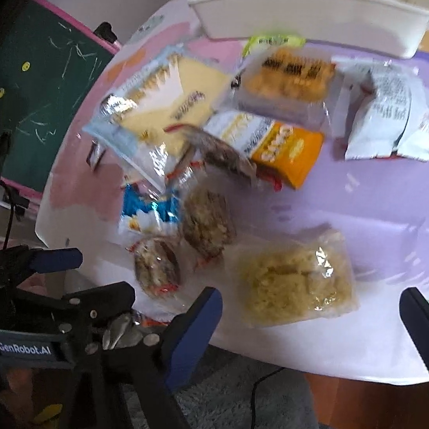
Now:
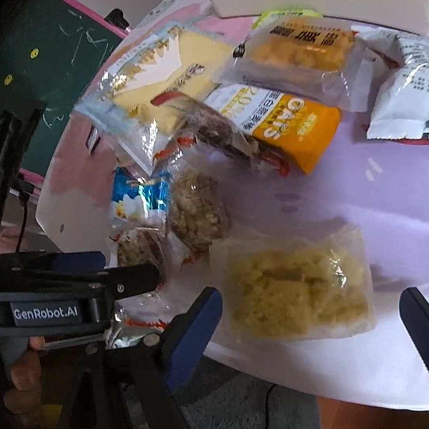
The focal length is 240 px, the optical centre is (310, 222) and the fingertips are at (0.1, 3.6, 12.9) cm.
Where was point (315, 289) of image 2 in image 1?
[310, 280]
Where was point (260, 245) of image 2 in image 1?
[264, 248]
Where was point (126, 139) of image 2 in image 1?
[137, 160]
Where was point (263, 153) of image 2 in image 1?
[261, 172]
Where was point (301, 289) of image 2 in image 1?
[299, 280]
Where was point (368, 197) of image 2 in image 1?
[347, 206]
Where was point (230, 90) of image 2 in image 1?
[228, 116]
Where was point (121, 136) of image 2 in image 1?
[132, 157]
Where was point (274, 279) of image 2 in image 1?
[277, 273]
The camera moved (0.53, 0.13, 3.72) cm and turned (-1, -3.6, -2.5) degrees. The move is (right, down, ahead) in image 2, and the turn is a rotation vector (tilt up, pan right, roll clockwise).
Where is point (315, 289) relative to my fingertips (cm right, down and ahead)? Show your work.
Same point in image 1: (310, 280)
Lens distortion: small
With the camera's turn undone = (310, 280) rotated by (1, 3.6, 2.5) degrees = (323, 276)
Parallax in y = 276 - 289 = -13 px
Pixels from centre = 276 - 222 = 54 px
Depth = (focal length * move down - pixels from centre * move ahead) / parallax = (240 * 0.13 - 54 * 3.72) / (-13) = (31.2 - 200.88) / (-13) = -169.68 / (-13) = 13.1 cm
Right of the camera = (x - centre x) * depth / focal length = (315 - 310) * 13.1 / 240 = 0.3 cm
Down from the camera = (y - centre y) * depth / focal length = (289 - 222) * 13.1 / 240 = 3.7 cm
From the fingertips = (right, down, depth) - fingertips = (0.3, 3.7, 13.1) - (0.1, 3.6, 12.9) = (0.2, 0.1, 0.2) cm
Is that point where the fingertips would close? yes
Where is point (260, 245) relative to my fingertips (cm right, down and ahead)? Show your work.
Same point in image 1: (264, 248)
Lens distortion: small
With the camera's turn undone = (264, 248) rotated by (1, 3.6, 2.5) degrees = (279, 242)
Parallax in x = 279 - 260 = 19 px
Pixels from centre = 279 - 310 = -31 px
Depth = (focal length * move right - pixels from centre * move ahead) / parallax = (240 * 0.53 - (-31) * 3.72) / 19 = (127.2 - (-115.32)) / 19 = 242.52 / 19 = 12.8 cm
Right of the camera = (x - centre x) * depth / focal length = (260 - 310) * 12.8 / 240 = -2.7 cm
Down from the camera = (y - centre y) * depth / focal length = (245 - 222) * 12.8 / 240 = 1.2 cm
From the fingertips = (right, down, depth) - fingertips = (-2.7, 1.2, 12.8) - (0.1, 3.6, 12.9) = (-2.8, -2.4, -0.1) cm
Is that point where the fingertips would close? no
